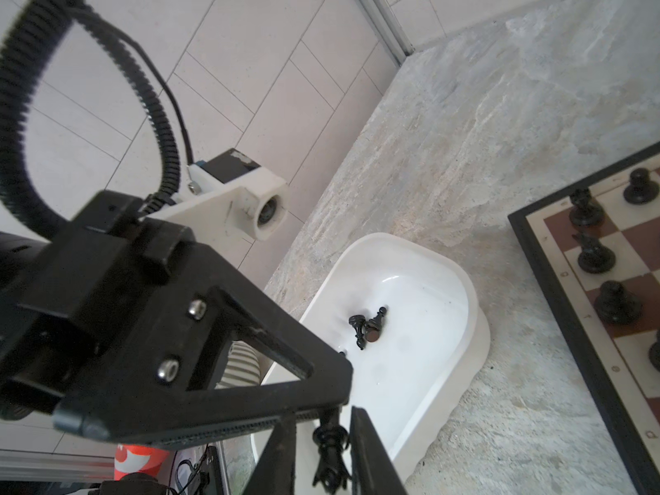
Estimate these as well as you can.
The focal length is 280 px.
**Suppose the black pawn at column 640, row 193 were carried across to the other side of the gripper. Would the gripper then be to the right of it, as the camera sees it?
[a] no
[b] yes**
[b] yes

**After a horizontal flip of this photo, the black pawn would be on which side of the gripper: left or right?
[a] left
[b] right**
[a] left

